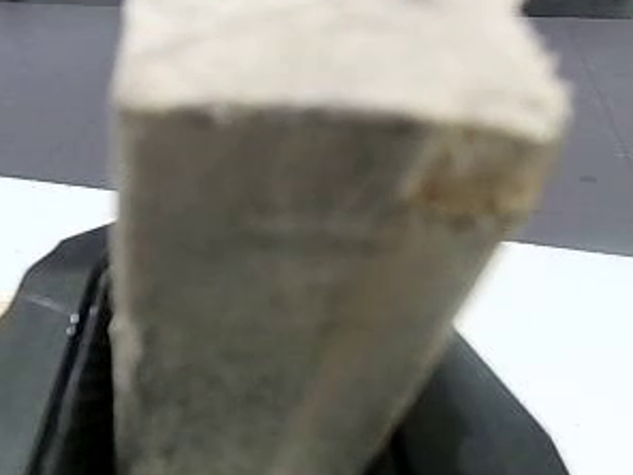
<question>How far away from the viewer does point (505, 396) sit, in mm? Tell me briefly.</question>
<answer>Roughly 67 millimetres from the viewpoint.</answer>
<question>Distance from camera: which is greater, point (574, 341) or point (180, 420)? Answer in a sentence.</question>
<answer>That's point (574, 341).</answer>
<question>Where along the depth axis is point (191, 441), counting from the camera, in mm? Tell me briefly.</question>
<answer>About 60 millimetres from the camera.</answer>
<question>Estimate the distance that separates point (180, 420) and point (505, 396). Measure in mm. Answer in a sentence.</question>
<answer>My estimate is 32 millimetres.</answer>
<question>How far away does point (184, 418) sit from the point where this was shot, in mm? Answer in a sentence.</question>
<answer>Its depth is about 58 millimetres.</answer>
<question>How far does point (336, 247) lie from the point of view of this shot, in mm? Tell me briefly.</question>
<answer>Around 49 millimetres.</answer>
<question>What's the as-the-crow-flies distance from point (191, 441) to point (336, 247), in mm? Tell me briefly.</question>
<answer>~25 millimetres</answer>
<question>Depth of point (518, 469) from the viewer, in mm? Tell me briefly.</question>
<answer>62 millimetres or so.</answer>
